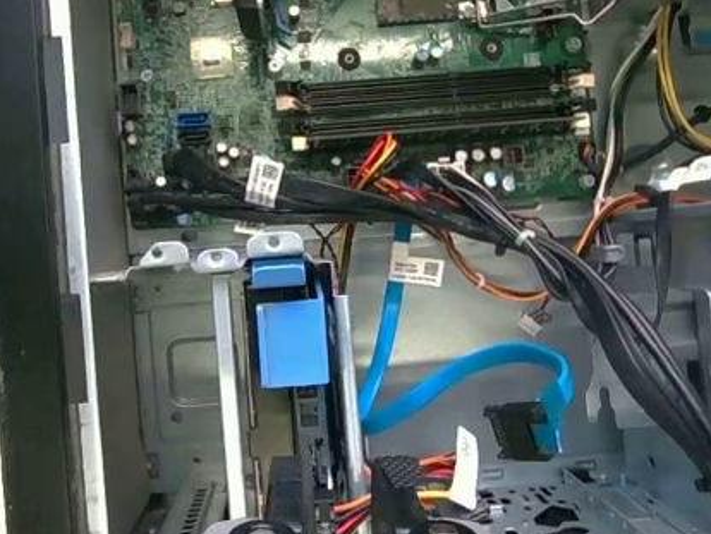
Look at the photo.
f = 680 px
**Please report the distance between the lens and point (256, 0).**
278 millimeters

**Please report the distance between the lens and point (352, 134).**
322 millimeters

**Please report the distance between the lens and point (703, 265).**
282 millimeters

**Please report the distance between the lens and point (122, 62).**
338 millimeters

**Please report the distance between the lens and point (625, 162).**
372 millimeters

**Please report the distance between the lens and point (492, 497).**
364 millimeters

